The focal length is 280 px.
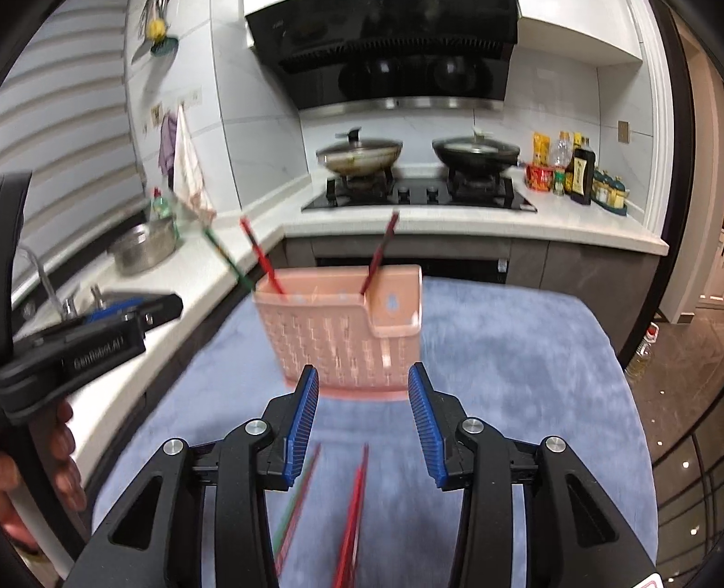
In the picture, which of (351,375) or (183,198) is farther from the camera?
(183,198)

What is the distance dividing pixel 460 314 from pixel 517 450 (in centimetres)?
40.1

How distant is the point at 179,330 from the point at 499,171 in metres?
1.008

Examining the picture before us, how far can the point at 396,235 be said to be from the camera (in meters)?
0.781

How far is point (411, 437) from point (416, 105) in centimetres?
119.0

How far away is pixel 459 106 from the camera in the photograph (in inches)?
37.08

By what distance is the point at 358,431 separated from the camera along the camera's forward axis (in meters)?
0.301

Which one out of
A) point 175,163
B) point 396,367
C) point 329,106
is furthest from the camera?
point 329,106

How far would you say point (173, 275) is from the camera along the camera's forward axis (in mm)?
632

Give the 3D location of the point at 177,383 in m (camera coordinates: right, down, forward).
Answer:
(-0.319, 0.152, 0.398)

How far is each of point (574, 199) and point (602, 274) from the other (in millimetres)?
355

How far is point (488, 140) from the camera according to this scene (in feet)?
2.637

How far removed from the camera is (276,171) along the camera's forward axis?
102.2 centimetres

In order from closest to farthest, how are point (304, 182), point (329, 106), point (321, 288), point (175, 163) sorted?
point (321, 288) → point (175, 163) → point (329, 106) → point (304, 182)

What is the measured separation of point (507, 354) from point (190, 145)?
3.325 ft

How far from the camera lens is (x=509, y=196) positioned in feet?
2.715

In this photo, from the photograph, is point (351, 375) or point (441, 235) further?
point (441, 235)

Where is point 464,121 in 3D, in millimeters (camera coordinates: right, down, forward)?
(442, -749, 1012)

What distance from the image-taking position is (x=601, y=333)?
35.7cm

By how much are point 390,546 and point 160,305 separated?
27.3 centimetres

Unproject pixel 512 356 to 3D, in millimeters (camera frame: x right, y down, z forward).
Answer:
(210, 86, 350)

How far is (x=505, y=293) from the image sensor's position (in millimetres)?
488

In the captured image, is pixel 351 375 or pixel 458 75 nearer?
pixel 351 375
